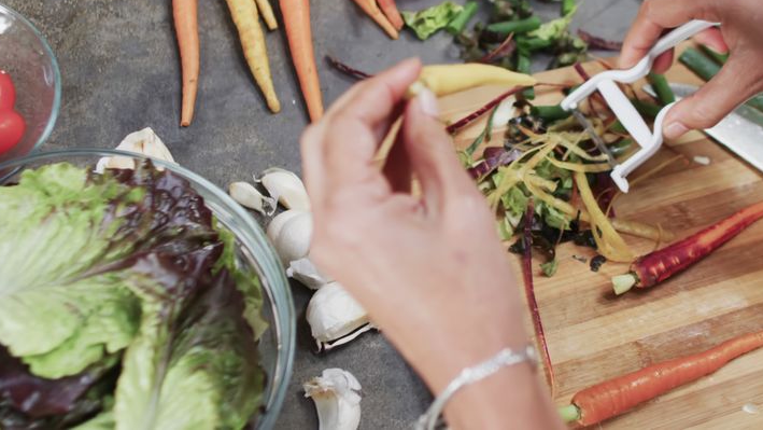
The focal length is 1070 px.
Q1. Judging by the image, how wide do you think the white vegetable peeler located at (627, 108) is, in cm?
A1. About 5.2 centimeters.

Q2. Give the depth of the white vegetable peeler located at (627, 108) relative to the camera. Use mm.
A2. About 638 millimeters.

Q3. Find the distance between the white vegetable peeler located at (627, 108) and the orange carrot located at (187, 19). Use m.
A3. About 0.287 meters.

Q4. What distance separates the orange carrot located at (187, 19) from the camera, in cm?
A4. About 68.4 centimeters.

